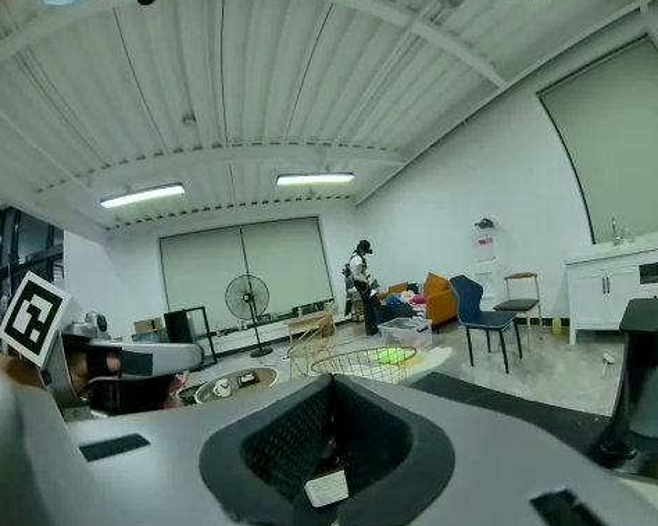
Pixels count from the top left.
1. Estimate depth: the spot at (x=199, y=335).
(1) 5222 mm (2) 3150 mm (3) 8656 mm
2
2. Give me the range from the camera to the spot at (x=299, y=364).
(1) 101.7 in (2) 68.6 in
1
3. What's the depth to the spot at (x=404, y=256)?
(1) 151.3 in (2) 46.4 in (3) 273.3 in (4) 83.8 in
1
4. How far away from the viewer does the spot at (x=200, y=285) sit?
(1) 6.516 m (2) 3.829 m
2
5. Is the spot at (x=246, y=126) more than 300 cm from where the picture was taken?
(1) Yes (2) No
2
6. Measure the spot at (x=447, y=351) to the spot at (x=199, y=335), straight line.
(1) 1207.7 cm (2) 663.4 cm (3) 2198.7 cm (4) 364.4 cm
4
